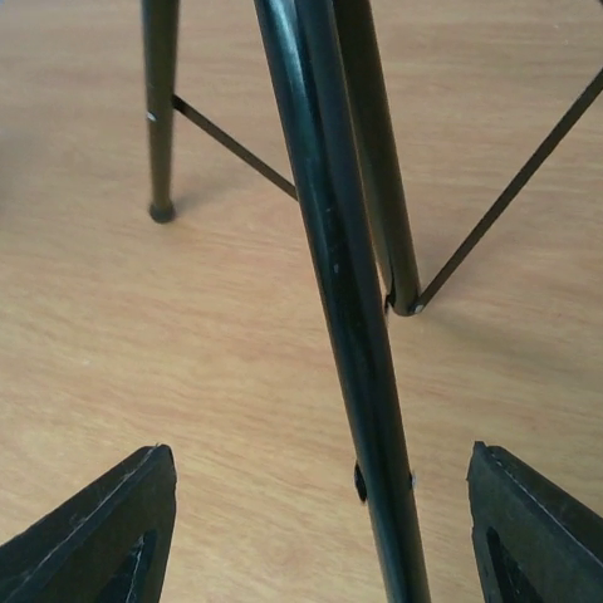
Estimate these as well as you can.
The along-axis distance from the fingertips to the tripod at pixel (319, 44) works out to 2.7 cm.
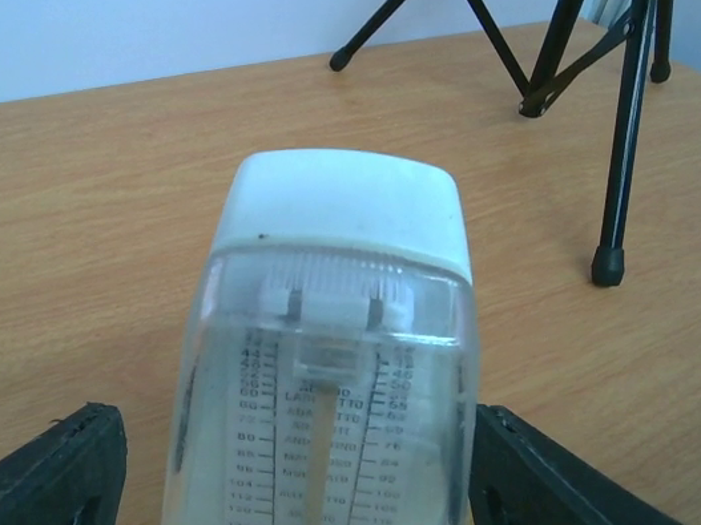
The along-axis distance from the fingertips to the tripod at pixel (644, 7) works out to 28.2 cm.
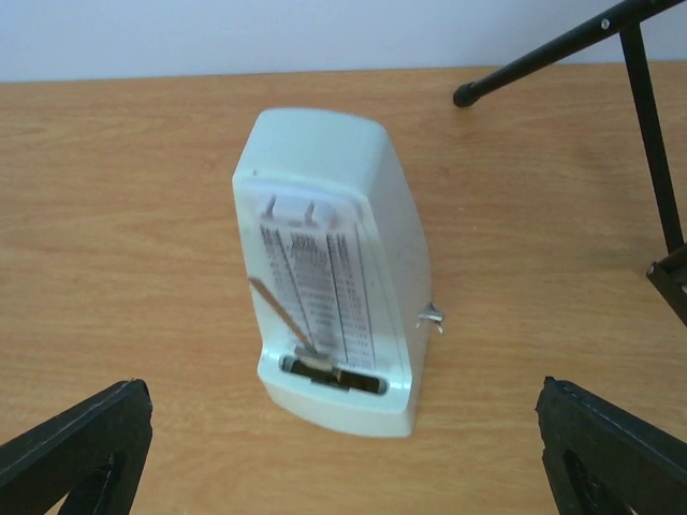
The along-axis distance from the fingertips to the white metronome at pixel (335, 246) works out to 4.1 cm.
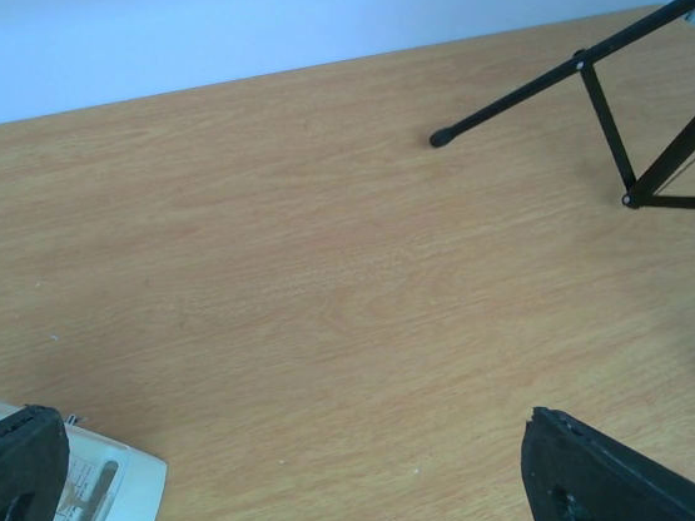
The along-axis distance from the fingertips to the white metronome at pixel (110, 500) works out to 12.6 cm.
